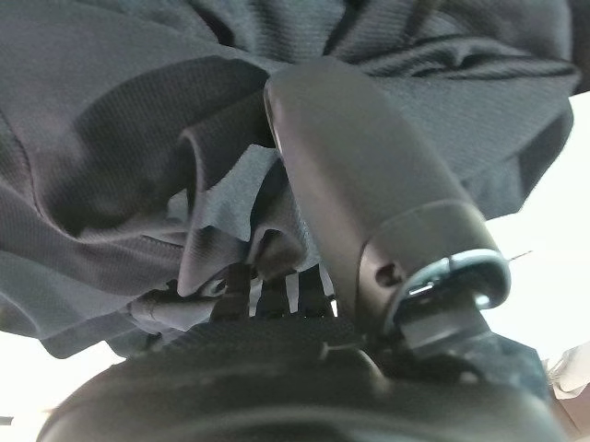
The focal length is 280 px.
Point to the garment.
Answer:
(112, 138)

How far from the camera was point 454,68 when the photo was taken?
0.12m

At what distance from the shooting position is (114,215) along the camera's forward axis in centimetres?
12.7

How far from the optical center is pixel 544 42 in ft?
0.43

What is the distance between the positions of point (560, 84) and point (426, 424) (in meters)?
0.17

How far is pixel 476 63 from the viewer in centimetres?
12.6

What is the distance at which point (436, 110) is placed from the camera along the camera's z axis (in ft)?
0.40

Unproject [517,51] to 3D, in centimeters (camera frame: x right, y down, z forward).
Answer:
(10.3, -7.6, 13.0)

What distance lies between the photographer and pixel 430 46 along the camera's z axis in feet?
0.39

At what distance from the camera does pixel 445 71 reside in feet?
0.41

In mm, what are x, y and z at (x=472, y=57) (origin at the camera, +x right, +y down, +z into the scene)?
(79, -70, 126)

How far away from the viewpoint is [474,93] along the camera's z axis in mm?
125
